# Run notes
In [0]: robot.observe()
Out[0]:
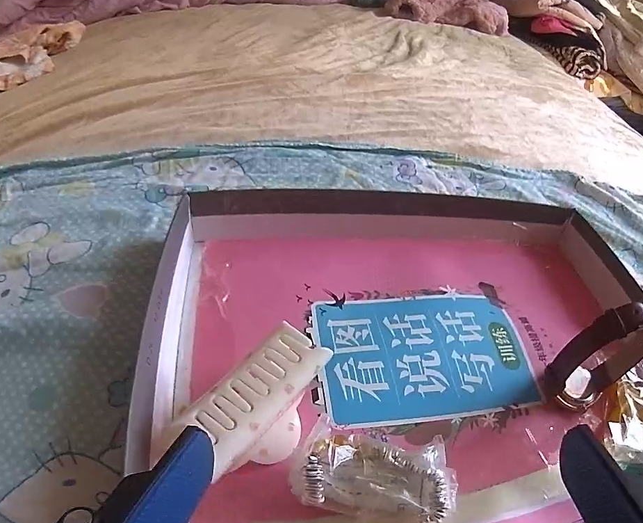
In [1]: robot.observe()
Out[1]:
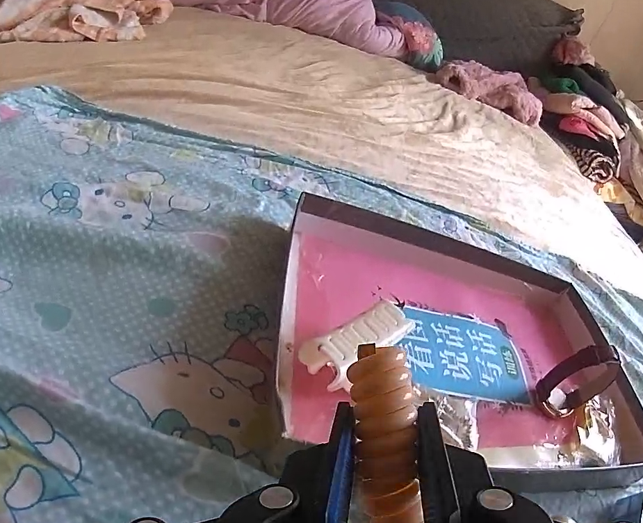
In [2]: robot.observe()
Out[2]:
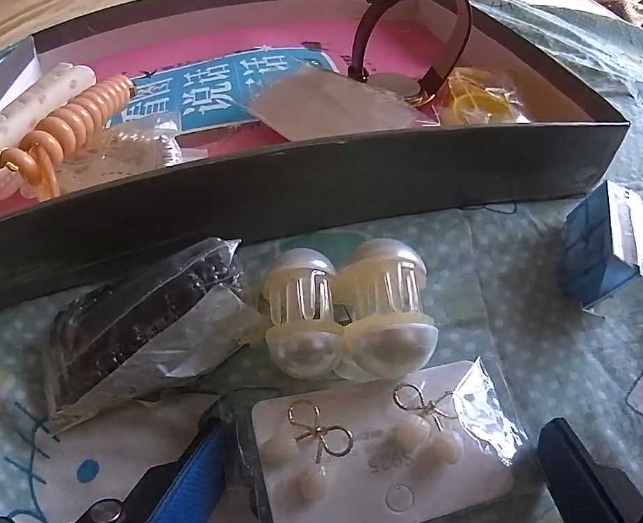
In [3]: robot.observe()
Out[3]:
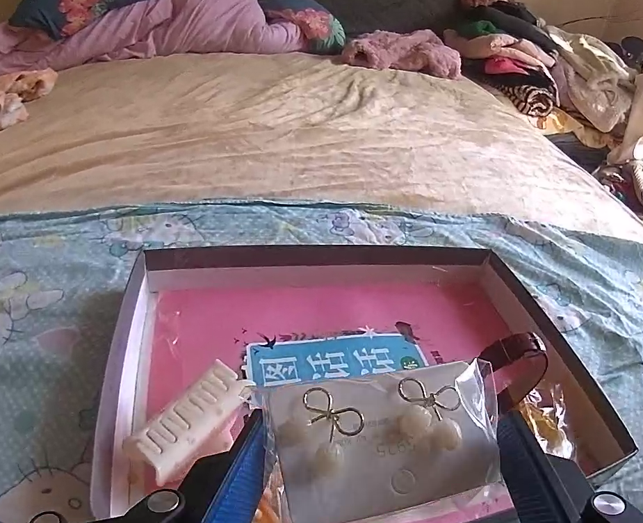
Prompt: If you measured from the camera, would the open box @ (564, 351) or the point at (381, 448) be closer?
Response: the point at (381, 448)

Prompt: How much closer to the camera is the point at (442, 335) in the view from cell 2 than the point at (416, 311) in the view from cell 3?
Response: 21.2 cm

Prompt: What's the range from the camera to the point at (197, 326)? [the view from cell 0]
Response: 23.2 cm

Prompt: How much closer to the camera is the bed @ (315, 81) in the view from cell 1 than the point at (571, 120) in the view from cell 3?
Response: 66.3 cm

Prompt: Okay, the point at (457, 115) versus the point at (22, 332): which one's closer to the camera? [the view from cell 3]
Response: the point at (22, 332)

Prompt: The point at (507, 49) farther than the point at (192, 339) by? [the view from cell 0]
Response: 84.1 cm

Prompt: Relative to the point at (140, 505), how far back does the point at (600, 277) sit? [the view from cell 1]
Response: 38.1 cm

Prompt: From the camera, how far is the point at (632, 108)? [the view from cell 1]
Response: 161.6 cm

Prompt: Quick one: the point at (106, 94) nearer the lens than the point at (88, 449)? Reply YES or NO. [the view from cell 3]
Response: NO

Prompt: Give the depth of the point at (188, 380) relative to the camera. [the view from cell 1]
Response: 22.3 cm

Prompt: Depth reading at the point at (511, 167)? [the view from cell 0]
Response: 43.6 cm

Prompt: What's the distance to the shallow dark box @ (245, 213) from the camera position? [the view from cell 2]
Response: 13.0 cm

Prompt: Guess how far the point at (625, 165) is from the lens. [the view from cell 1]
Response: 147.7 cm

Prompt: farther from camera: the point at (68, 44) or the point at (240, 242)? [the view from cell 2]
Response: the point at (68, 44)

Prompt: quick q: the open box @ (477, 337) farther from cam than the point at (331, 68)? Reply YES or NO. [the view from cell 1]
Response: NO

